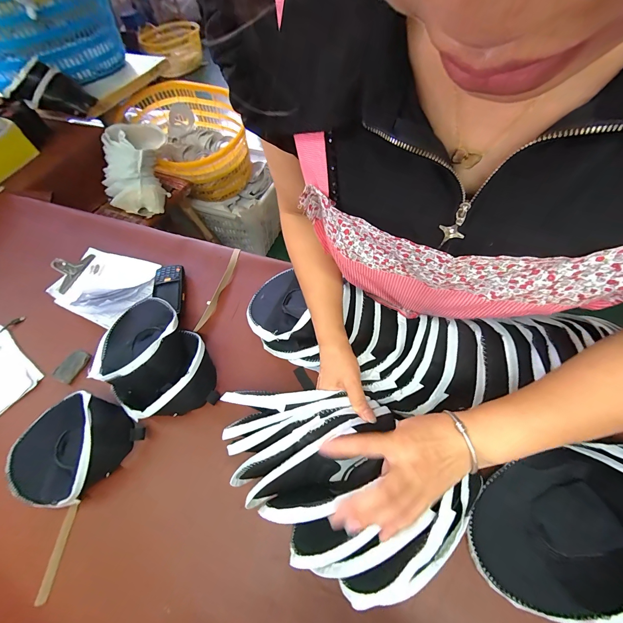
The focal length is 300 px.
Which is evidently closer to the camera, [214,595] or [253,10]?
[253,10]

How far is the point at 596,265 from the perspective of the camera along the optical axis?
0.683 ft

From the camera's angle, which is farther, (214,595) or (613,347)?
(214,595)

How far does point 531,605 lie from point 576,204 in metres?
0.469

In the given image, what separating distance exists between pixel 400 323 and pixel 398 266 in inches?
8.93

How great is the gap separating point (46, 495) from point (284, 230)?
567mm

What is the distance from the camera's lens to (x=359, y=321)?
0.507m

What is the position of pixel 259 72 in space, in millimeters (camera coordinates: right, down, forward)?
(-36, -165, 206)

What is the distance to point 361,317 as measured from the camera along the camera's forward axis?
0.508 metres

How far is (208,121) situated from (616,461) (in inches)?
66.44

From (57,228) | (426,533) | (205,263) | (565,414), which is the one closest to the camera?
(565,414)

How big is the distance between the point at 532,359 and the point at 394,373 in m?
0.189

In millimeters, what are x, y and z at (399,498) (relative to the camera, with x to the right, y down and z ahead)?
(87, 185, 294)

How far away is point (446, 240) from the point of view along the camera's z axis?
0.231 meters

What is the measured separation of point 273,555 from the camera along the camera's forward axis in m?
0.455

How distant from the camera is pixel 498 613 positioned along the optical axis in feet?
1.252

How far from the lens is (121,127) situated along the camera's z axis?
3.473 ft

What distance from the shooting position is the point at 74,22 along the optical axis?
3.240 feet

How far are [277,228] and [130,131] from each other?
741 mm

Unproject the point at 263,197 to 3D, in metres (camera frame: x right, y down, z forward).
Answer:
(-0.213, -0.509, 1.333)

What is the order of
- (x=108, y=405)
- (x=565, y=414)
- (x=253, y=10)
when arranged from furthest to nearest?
(x=108, y=405)
(x=565, y=414)
(x=253, y=10)

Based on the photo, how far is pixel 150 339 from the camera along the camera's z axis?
0.597 m

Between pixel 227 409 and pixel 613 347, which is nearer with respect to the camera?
pixel 613 347
